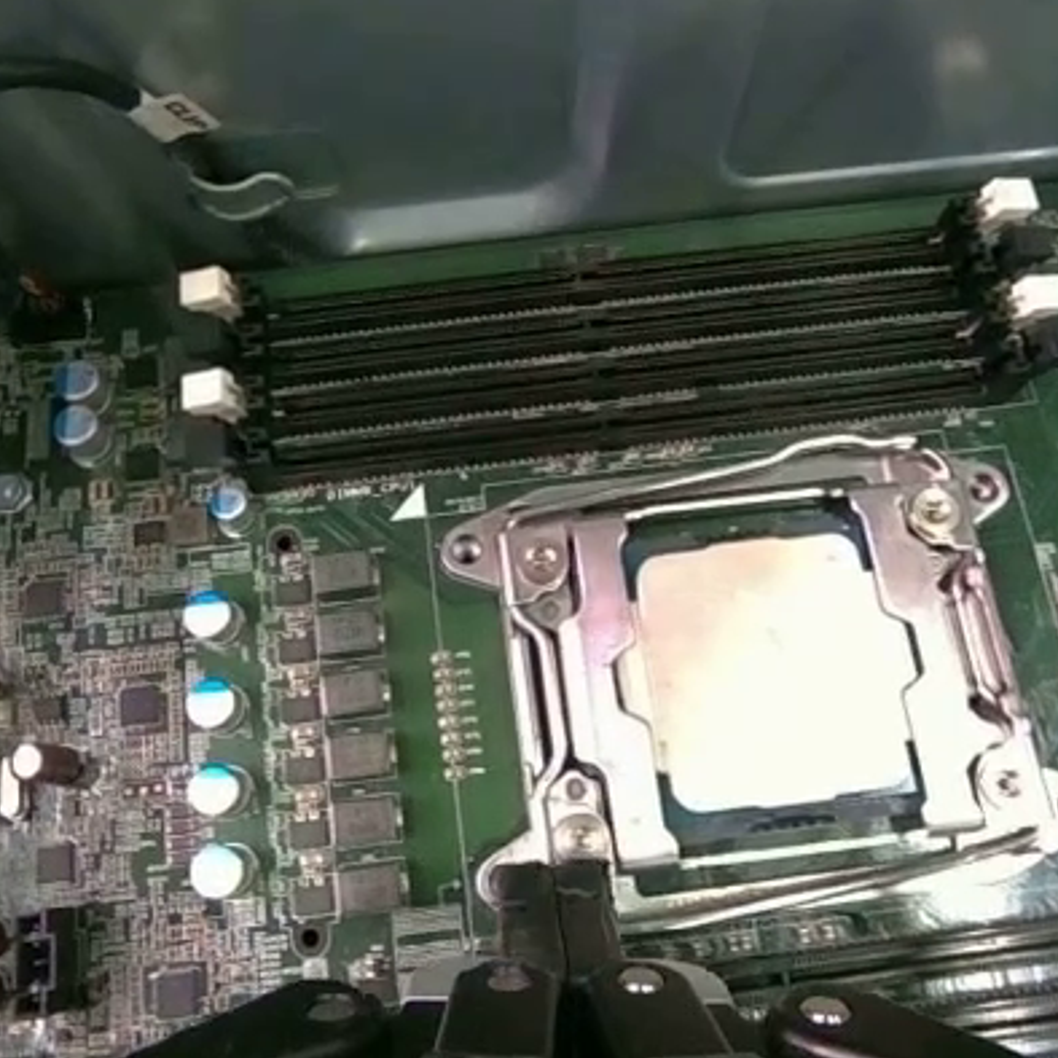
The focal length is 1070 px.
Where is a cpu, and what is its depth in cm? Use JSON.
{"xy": [788, 669], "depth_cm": 17.6}
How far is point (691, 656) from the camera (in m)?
0.177
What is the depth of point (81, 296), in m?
0.210
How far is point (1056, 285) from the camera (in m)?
0.187
